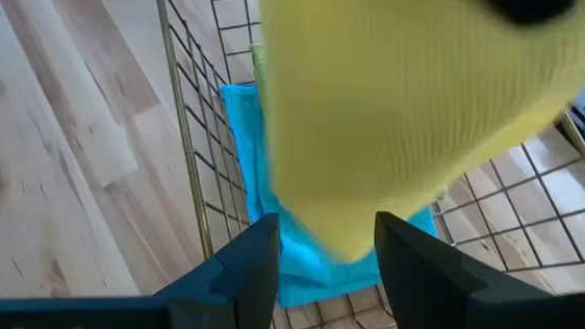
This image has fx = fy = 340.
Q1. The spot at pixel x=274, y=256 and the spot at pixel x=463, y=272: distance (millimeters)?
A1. Somewhere around 45 millimeters.

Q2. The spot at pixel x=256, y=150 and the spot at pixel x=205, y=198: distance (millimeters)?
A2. Somewhere around 61 millimeters.

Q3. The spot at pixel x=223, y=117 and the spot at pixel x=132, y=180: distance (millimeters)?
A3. Somewhere around 99 millimeters.

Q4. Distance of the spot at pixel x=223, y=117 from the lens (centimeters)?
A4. Close to 32.4 centimeters.

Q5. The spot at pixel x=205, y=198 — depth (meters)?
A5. 0.296 meters or so.

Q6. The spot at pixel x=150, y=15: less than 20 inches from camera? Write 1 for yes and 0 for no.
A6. 1

